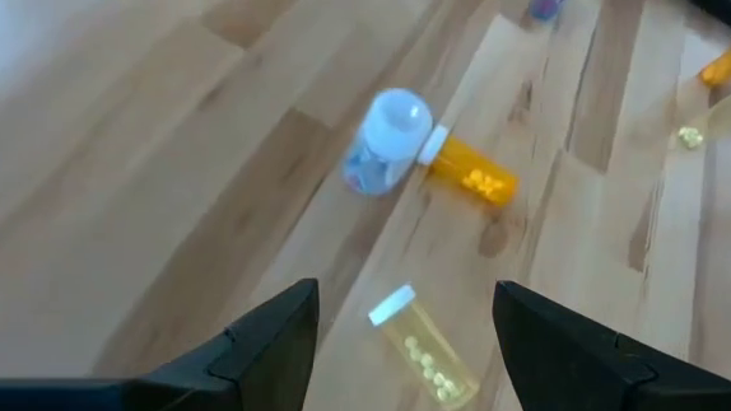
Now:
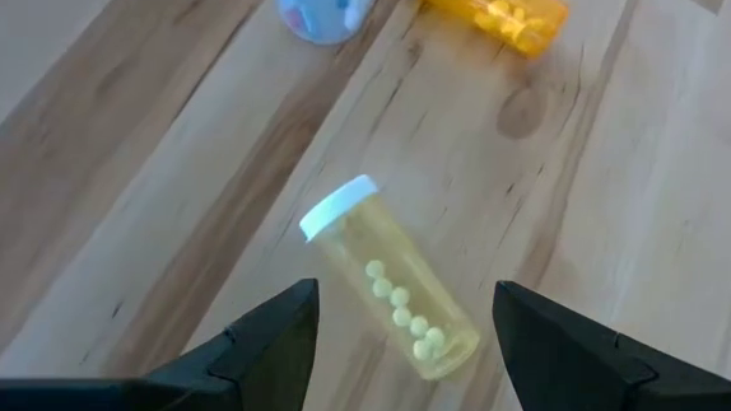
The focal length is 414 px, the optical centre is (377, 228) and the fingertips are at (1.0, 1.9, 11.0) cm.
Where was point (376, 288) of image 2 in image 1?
[412, 354]
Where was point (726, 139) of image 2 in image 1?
[615, 256]
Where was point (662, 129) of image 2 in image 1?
[578, 249]
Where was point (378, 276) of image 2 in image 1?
[412, 347]
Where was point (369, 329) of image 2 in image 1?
[409, 382]
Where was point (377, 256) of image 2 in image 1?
[412, 333]
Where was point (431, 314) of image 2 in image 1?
[446, 372]
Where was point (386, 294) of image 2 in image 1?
[418, 359]
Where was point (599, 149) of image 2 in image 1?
[541, 263]
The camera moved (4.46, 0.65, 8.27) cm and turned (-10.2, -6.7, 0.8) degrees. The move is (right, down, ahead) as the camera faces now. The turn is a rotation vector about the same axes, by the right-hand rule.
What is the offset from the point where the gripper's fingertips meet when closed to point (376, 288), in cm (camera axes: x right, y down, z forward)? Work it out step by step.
Same point in image 1: (412, 354)
Lens distortion: small
Without the rotation = (412, 354) rotated by (10.2, 6.7, -0.8) degrees = (461, 277)
Disparity in x = 461 - 376 = 85 px
Pixels from centre = 461 - 377 = 84 px
Depth = (focal length × move right - pixels from centre × move ahead) / disparity = (414 × 4.46 - 84 × 8.27) / 85 = (1846.44 - 694.68) / 85 = 1151.76 / 85 = 13.6 cm
Right of the camera = (x - centre x) × depth / focal length = (376 - 377) × 13.6 / 414 = 0.0 cm
Down from the camera = (y - centre y) × depth / focal length = (288 - 228) × 13.6 / 414 = 2.0 cm
From the fingertips = (right, down, depth) - fingertips = (0.0, 2.0, 13.6) - (1.0, 1.9, 11.0) = (-1.0, 0.1, 2.6) cm
Between the fingers? no
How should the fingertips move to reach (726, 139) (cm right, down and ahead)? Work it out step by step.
Same point in image 1: (615, 256)
Lens distortion: small
Without the rotation = (615, 256) rotated by (10.2, 6.7, -0.8) degrees = (686, 177)
Disparity in x = 686 - 726 = -40 px
Pixels from centre = 686 - 377 = 309 px
Depth = (focal length × move right - pixels from centre × move ahead) / disparity = (414 × 4.46 - 309 × 8.27) / (-40) = (1846.44 - 2555.43) / (-40) = -708.99 / (-40) = 17.7 cm
Right of the camera ≈ 15.2 cm
Down from the camera ≈ -3.9 cm
From the fingertips = (right, down, depth) - fingertips = (15.2, -3.9, 17.7) - (1.0, 1.9, 11.0) = (14.2, -5.8, 6.7) cm
Between the fingers? no
